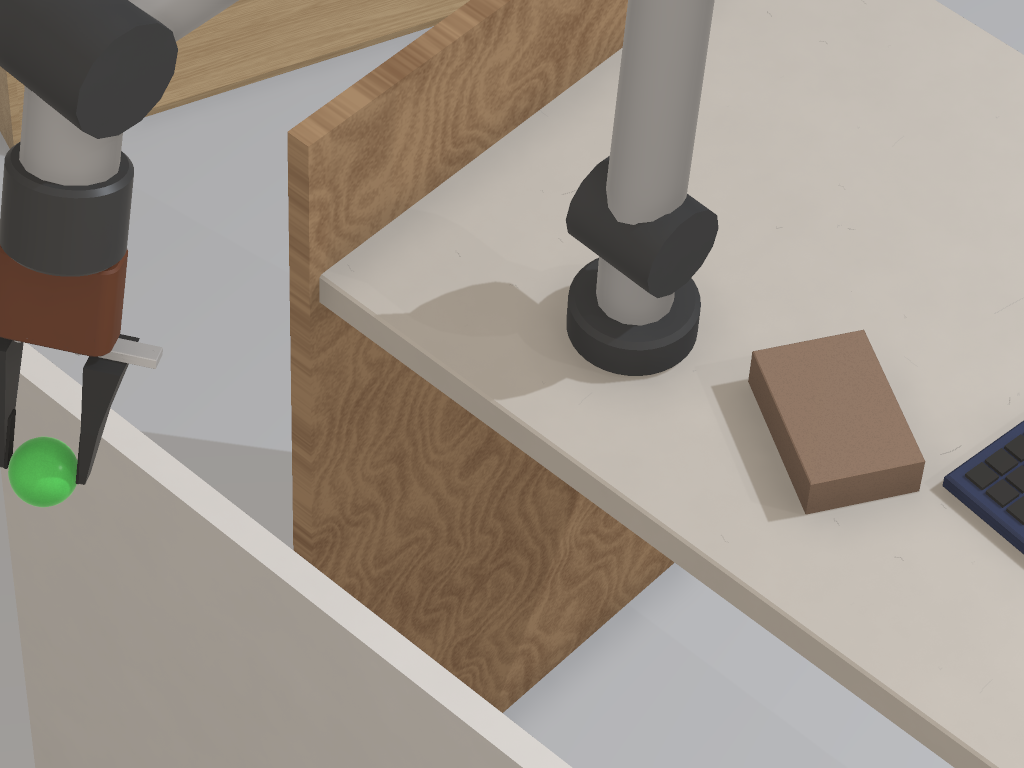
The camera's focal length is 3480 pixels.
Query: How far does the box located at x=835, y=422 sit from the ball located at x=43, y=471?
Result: Straight line: 2.0ft.
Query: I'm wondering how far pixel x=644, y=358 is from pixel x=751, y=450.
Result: It's about 0.3ft.
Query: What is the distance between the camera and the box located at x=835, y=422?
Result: Around 7.6ft.
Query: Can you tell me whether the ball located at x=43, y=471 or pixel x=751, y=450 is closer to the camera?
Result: The ball located at x=43, y=471 is the nearer one.
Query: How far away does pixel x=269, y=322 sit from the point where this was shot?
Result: Looks like 11.3ft.
